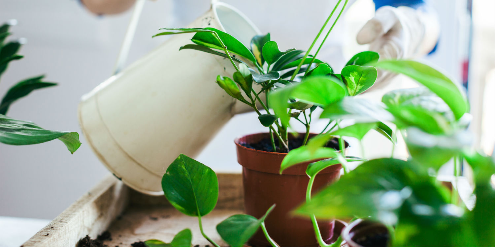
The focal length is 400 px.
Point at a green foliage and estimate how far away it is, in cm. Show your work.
Location: (190, 186)
Endpoints: (172, 162), (209, 212)
Span in the image = sqrt((209 - 172)**2 + (212 - 162)**2) = 62 px
True span ~ 5.9 cm
Distance = focal length * true span / span in the image = 400 * 5.9 / 62 = 38.1 cm
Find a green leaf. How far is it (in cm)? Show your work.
Location: (378, 192)
Endpoints: (296, 209), (443, 188)
Span in the image = sqrt((443 - 296)**2 + (209 - 188)**2) = 148 px
True span ~ 9.5 cm
Distance = focal length * true span / span in the image = 400 * 9.5 / 148 = 25.7 cm
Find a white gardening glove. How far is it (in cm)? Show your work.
Location: (399, 35)
Endpoints: (370, 49), (436, 17)
Span in the image = sqrt((436 - 370)**2 + (49 - 17)**2) = 73 px
True span ~ 11.4 cm
Distance = focal length * true span / span in the image = 400 * 11.4 / 73 = 62.5 cm
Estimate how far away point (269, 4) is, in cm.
88.1
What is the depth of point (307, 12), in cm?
85.9
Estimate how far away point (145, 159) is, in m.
0.49
